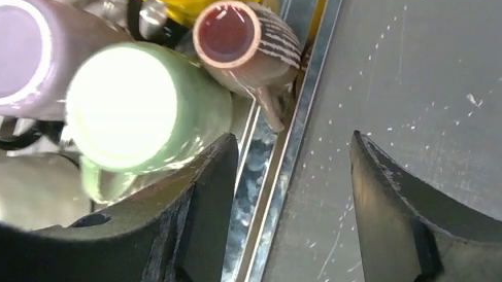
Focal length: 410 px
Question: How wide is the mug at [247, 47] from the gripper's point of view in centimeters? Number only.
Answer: 5.7

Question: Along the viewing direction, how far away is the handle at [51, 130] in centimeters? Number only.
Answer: 33.8

